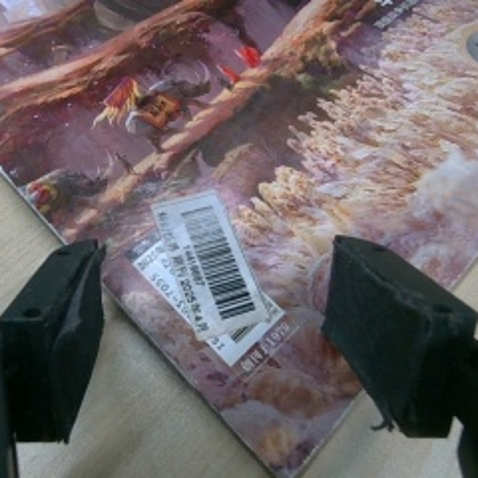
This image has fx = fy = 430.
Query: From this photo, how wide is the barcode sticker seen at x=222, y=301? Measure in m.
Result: About 0.019 metres, judging by the image.
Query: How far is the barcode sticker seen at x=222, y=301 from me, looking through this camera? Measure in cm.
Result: About 10.8 centimetres.
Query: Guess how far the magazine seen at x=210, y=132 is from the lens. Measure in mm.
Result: Depth: 133 millimetres.
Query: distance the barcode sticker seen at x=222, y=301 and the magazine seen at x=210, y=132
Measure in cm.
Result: Roughly 5.5 centimetres.
